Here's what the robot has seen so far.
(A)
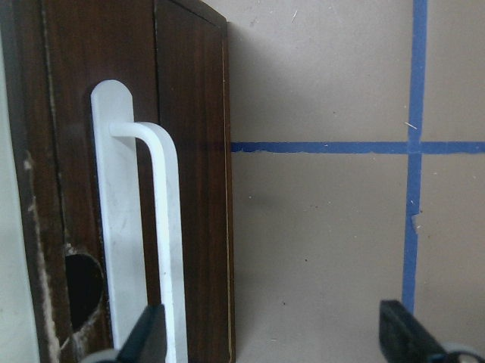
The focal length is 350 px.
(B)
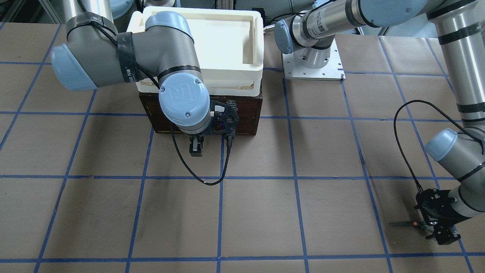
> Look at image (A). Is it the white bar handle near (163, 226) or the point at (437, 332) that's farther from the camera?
the point at (437, 332)
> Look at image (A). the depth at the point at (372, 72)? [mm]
280 mm
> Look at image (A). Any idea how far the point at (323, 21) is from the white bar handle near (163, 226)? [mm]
216 mm
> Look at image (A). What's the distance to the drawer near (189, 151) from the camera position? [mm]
261 mm
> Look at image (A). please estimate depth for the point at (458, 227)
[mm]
273 mm
